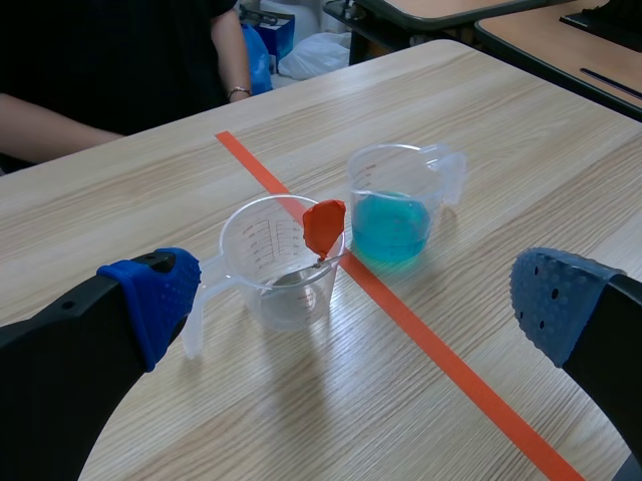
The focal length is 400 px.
Length of the straight line joining the surface at 530,247 and the surface at 316,327? Answer: approx. 9.8 inches
depth from camera for the surface at 211,46 Answer: approx. 30.6 inches
Does the camera see the surface at 25,461 at a greater distance than the surface at 316,327? Answer yes or no. Answer: no
is the camera less than 10 inches away from the surface at 132,224
Answer yes or no. Answer: no
The surface at 479,384 and the surface at 530,247: which of them is farther from the lens? Answer: the surface at 530,247
distance from the surface at 132,224 to the surface at 479,384? Answer: approx. 14.7 inches
